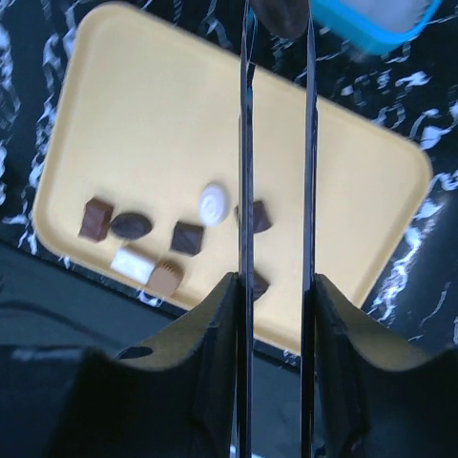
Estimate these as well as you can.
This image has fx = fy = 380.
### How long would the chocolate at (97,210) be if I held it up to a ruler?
4 centimetres

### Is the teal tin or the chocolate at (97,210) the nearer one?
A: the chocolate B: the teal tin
B

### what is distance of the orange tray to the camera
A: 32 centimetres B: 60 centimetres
A

